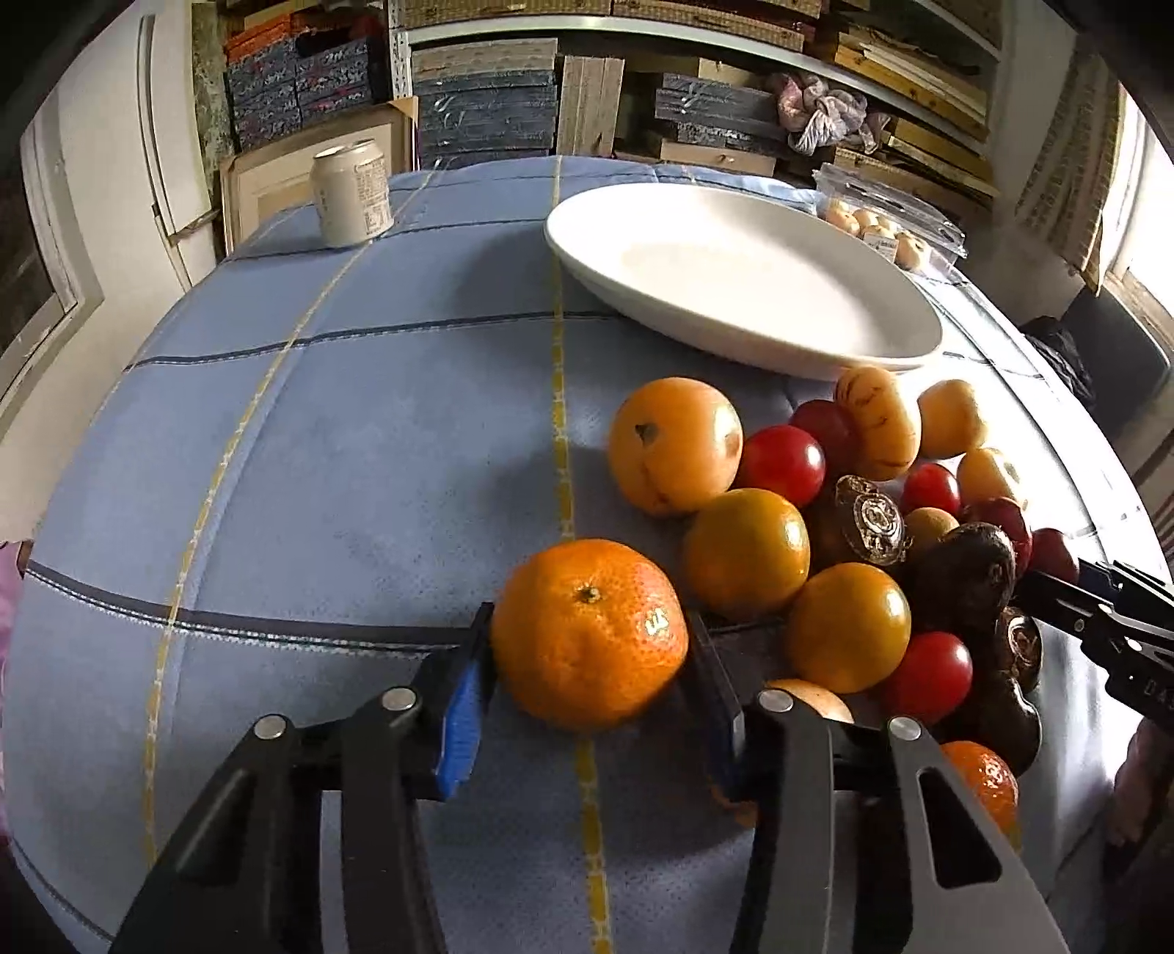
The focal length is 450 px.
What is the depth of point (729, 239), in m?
0.30
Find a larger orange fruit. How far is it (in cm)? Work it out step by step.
Position in the image: (674, 444)
Endpoints: (615, 483), (732, 406)
Span in pixels = √((732 − 615)² + (483 − 406)²) = 140 px
Actual span ≈ 4.4 cm
Depth = focal length × actual span / span in pixels = 450 × 4.4 / 140 = 14.1 cm
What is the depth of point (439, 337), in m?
0.21
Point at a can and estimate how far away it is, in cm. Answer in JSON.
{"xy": [352, 191], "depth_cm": 25.5}
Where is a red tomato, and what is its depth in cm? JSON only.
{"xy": [928, 674], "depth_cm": 9.6}
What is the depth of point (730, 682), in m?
0.08
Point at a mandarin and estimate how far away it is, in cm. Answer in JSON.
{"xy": [588, 630], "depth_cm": 9.1}
